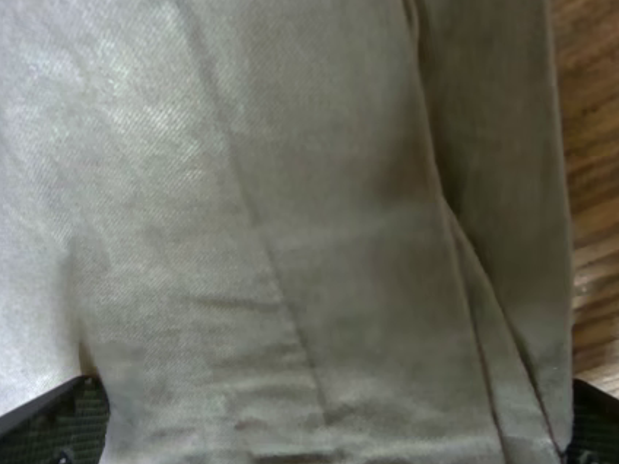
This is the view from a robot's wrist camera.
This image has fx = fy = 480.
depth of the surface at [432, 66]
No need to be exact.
6 cm
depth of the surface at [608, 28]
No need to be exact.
7 cm
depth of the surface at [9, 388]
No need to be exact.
11 cm
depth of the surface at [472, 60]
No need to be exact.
6 cm
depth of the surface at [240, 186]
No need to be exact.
7 cm
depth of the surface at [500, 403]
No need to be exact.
8 cm
